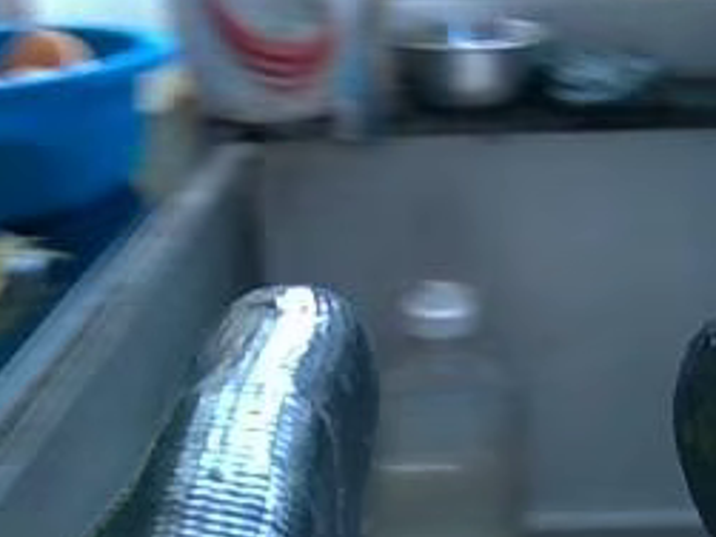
Q1. Length of the small bowl at (463,67)?
A1. At its longest, the small bowl at (463,67) measures roughly 6.6 cm.

Q2. Tell me the distance between the camera and the small bowl at (463,67).
A2. The distance between the lens and the small bowl at (463,67) is 54.3 cm.

